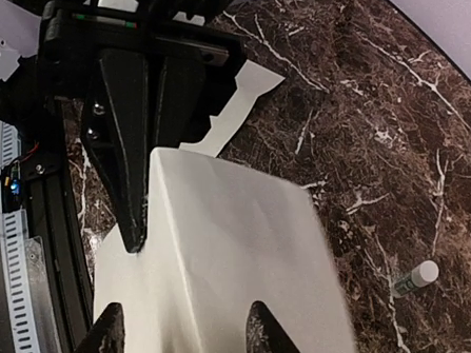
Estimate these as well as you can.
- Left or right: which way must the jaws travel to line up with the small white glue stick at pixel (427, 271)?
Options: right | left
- right
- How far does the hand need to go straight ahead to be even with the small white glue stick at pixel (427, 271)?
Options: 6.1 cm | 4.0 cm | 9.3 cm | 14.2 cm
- 14.2 cm
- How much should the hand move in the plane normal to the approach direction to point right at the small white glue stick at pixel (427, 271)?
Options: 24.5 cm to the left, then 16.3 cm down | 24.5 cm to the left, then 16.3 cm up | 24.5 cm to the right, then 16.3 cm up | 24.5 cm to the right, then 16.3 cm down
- 24.5 cm to the right, then 16.3 cm down
